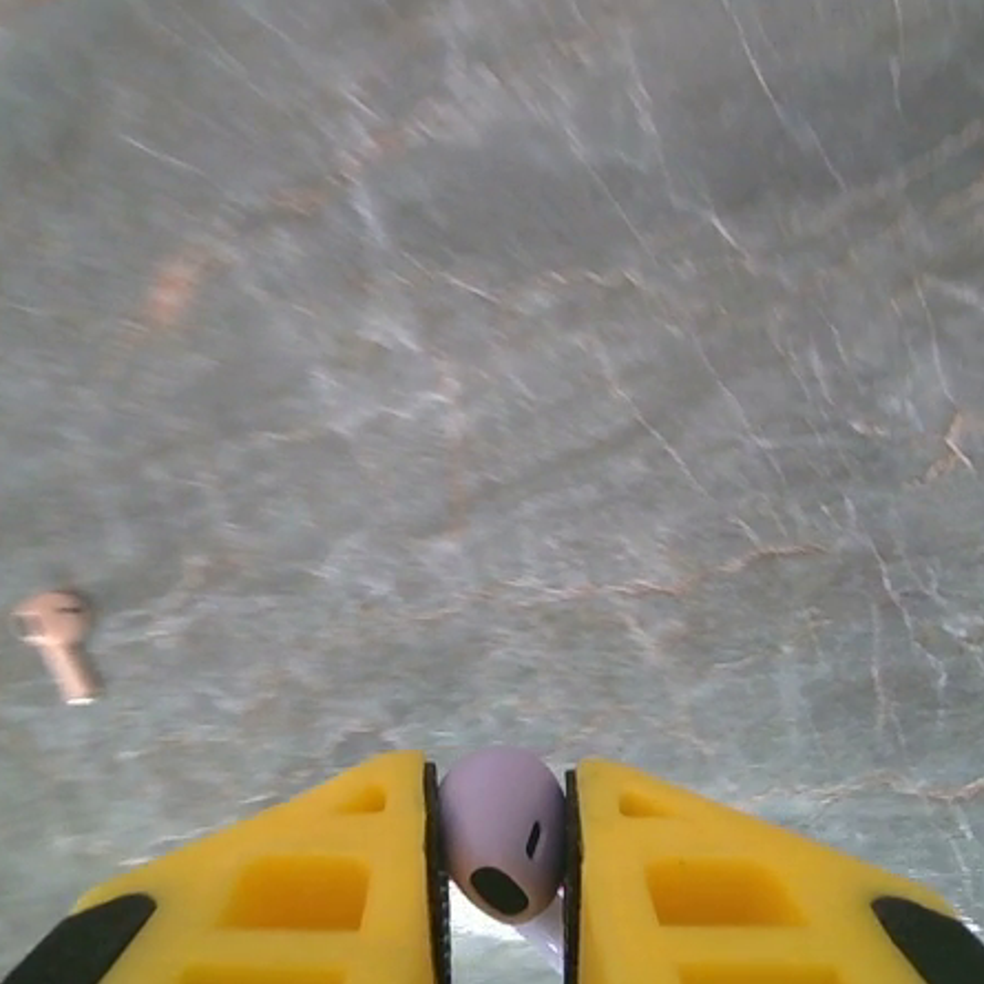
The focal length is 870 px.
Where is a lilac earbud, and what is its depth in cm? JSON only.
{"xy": [503, 821], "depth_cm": 8.3}
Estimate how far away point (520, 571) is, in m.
0.202
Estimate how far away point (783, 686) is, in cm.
18.3
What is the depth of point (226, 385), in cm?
22.6
